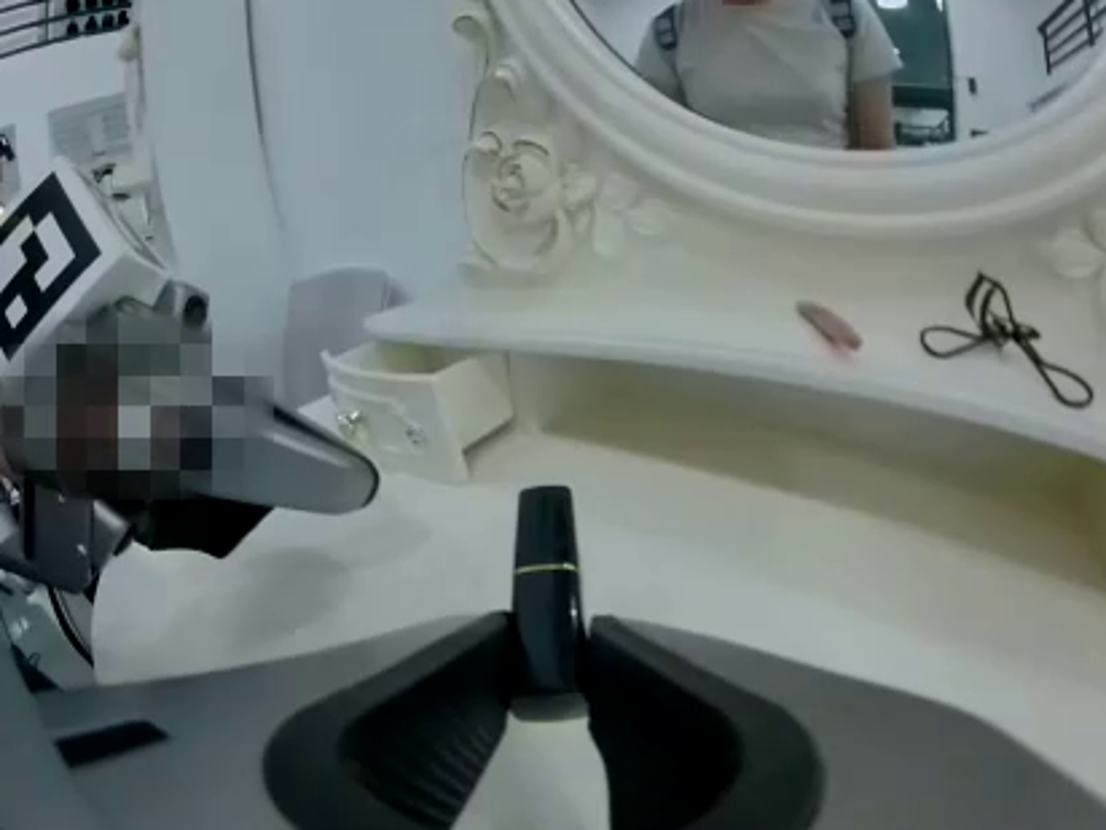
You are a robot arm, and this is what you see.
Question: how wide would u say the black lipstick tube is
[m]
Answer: 0.020 metres

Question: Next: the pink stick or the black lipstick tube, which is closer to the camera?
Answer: the black lipstick tube

